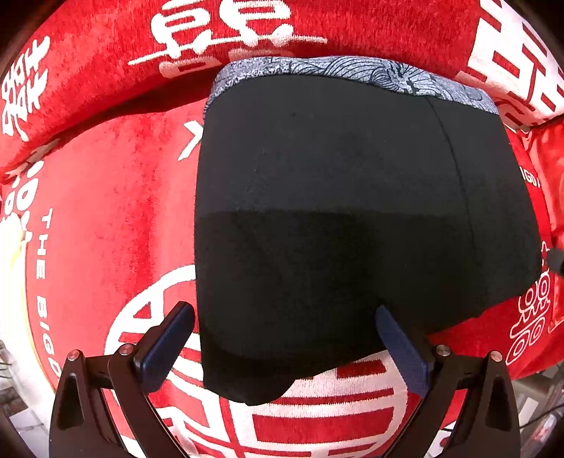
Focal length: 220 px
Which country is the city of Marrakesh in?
Marrakesh is in Morocco.

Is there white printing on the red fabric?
Yes, there is.

Roughly how much farther back than the black shorts located at [335, 218] is the spot located at [106, 218]? Roughly is fine.
81 mm

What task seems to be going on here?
The gripper seems to be handling or folding a piece of dark clothing on a red cloth.

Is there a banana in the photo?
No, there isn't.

